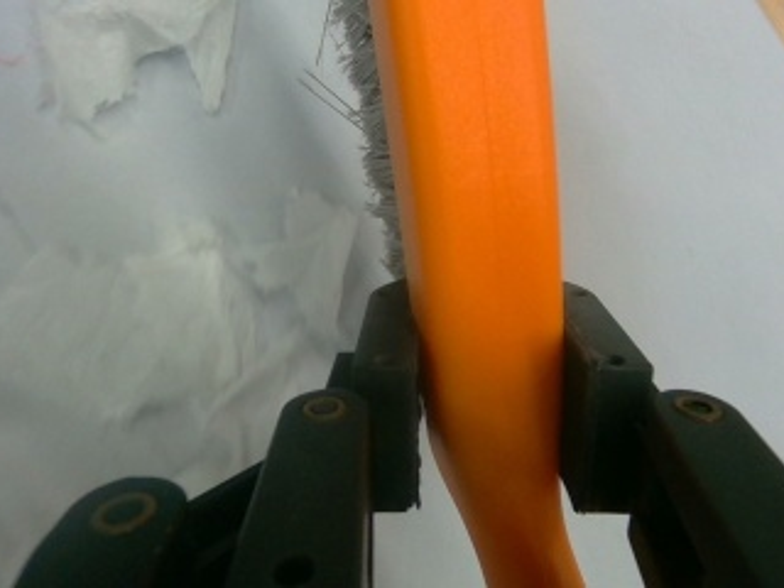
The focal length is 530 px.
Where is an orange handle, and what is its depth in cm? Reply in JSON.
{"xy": [461, 50], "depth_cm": 7.1}
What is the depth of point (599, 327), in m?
0.086
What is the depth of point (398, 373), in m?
0.075
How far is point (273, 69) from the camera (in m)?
0.184
